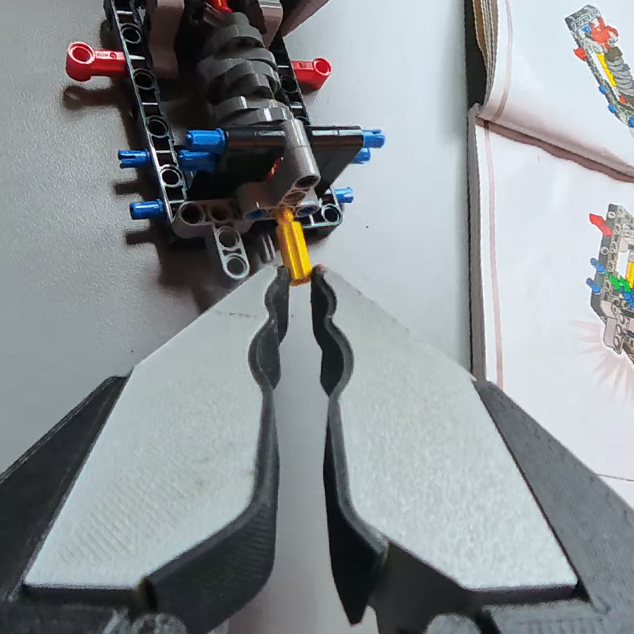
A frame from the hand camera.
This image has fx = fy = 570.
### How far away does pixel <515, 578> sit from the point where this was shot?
It's 65 mm away.

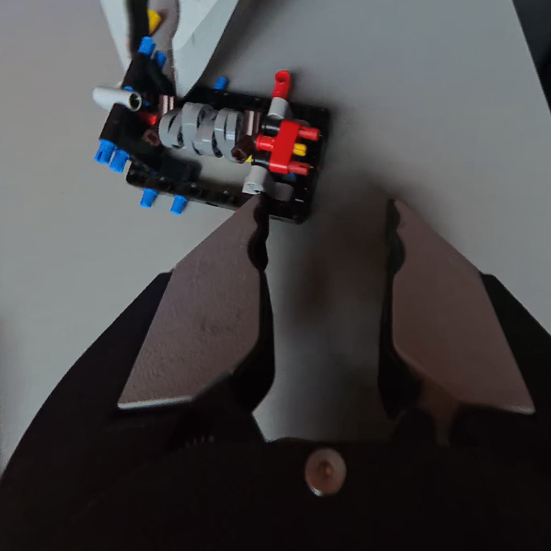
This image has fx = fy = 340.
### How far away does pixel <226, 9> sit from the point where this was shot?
It's 130 mm away.

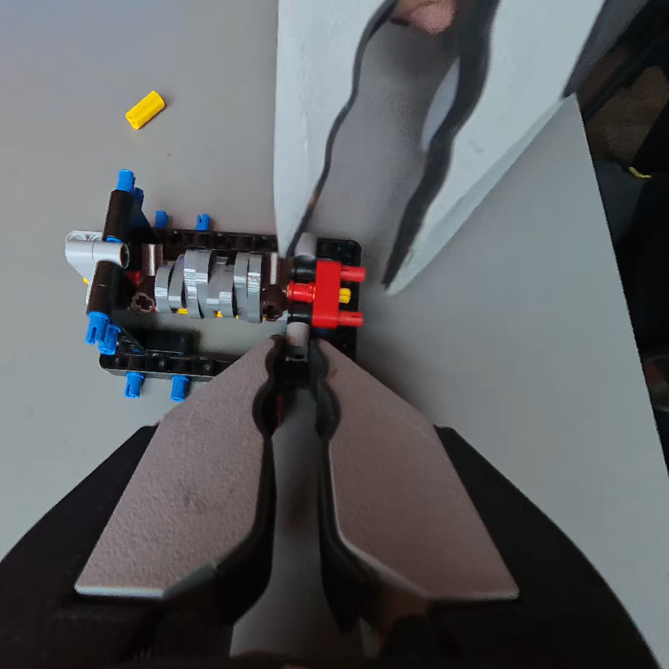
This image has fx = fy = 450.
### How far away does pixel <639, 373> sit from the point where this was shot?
It's 174 mm away.

